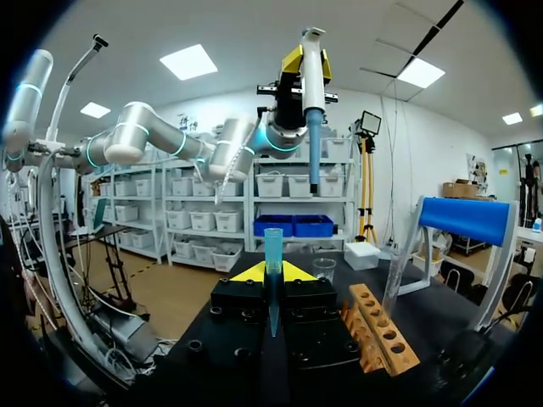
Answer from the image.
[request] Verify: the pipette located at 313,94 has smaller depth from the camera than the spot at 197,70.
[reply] Yep
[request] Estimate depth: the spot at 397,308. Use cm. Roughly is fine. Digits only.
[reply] 30
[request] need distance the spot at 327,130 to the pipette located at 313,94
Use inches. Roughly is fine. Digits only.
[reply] 96
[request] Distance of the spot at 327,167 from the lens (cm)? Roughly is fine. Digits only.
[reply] 200
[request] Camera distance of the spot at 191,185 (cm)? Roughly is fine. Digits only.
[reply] 209
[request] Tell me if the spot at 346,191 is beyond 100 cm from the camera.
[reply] Yep
